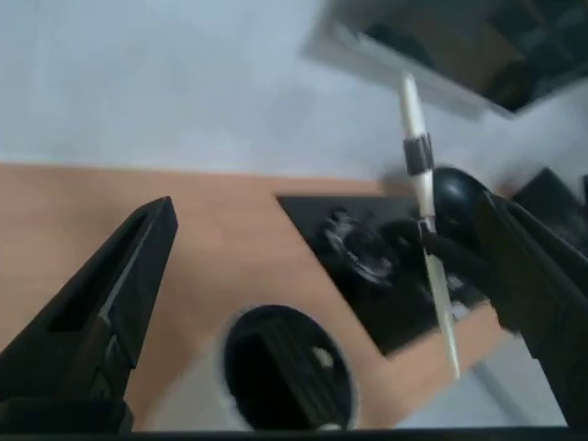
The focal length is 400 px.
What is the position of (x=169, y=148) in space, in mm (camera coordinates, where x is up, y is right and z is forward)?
(137, -236, 761)

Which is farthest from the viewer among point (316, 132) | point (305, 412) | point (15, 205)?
point (316, 132)

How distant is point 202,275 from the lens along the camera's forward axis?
2.136 feet

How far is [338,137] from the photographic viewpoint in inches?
39.20

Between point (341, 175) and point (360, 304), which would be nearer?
point (360, 304)

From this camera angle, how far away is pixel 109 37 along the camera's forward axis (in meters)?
0.56

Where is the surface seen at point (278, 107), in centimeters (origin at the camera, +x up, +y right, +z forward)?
(23.4, -3.0, 82.2)

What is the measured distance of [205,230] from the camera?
724 millimetres

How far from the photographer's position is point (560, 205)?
5.526ft

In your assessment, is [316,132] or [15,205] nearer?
[15,205]

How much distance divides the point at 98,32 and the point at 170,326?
1.379 ft

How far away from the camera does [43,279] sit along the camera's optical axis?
499 millimetres

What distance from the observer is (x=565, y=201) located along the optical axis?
65.91 inches

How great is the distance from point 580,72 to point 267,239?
0.93 metres

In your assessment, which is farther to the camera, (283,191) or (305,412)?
(283,191)

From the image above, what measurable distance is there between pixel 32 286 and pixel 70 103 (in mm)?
281

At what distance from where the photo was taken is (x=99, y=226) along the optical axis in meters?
0.60

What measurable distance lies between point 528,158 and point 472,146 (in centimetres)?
63.0

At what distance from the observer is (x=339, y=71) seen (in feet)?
2.72

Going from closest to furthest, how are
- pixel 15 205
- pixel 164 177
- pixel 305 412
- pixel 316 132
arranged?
1. pixel 305 412
2. pixel 15 205
3. pixel 164 177
4. pixel 316 132

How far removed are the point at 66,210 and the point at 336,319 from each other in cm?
50.4

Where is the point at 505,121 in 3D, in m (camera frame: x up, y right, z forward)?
(0.350, 0.750, 1.389)

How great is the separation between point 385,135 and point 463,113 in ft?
0.95
